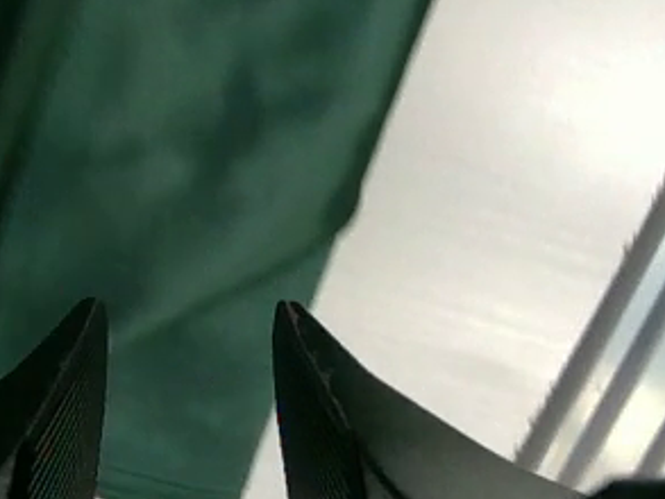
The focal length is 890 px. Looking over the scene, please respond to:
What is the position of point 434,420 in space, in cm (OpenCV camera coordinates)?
(1.1, 1.8, 9.9)

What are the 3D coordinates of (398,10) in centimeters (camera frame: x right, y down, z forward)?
(1.5, -5.5, 20.8)

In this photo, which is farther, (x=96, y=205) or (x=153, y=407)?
(x=153, y=407)

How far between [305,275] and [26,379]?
0.402 feet

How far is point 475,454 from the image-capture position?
8.8 cm

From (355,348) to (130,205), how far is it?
87mm

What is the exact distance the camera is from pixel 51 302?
191mm

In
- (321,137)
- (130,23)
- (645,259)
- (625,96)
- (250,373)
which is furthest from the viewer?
(645,259)

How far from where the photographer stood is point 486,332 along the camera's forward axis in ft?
0.875

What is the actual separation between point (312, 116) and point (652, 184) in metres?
0.118

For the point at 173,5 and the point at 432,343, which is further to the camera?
the point at 432,343

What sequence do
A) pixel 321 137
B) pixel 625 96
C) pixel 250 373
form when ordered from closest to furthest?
1. pixel 321 137
2. pixel 250 373
3. pixel 625 96

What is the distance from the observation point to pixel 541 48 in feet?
0.772

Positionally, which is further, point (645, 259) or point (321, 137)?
point (645, 259)

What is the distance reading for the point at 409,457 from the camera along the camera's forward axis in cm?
8.7

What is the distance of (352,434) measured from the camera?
91 mm

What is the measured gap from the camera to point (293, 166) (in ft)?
0.662

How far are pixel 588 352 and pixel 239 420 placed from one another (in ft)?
0.388

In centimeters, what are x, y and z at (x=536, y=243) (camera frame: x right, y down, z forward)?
(5.6, -0.2, 26.0)

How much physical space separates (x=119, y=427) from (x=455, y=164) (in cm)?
10.9

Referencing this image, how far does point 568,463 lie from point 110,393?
0.162 metres

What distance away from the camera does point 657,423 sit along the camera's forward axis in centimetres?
31.0

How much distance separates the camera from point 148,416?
0.216 m
